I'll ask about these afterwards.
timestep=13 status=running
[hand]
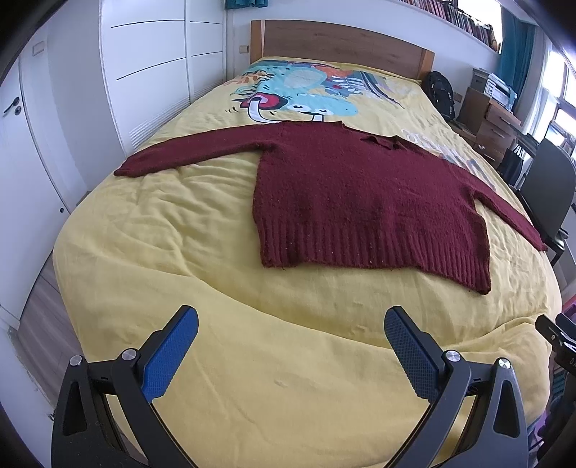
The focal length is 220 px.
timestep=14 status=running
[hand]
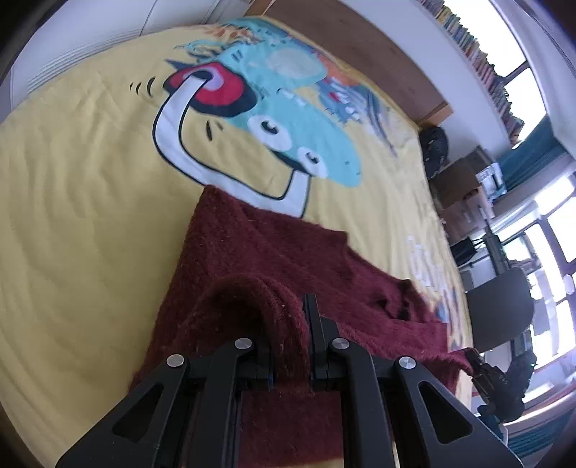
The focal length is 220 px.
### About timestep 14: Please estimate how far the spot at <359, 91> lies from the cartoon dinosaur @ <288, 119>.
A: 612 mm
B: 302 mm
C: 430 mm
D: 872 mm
D

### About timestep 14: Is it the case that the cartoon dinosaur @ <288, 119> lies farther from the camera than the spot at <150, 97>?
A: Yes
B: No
A

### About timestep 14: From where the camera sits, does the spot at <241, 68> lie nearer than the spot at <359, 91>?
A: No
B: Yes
B

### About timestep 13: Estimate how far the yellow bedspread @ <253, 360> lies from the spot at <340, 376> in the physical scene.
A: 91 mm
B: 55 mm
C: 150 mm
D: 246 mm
A

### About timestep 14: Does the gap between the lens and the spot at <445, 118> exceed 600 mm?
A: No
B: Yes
B

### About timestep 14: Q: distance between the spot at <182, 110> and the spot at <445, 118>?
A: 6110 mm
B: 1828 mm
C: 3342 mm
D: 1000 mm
B

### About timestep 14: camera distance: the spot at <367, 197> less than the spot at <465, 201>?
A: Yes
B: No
A

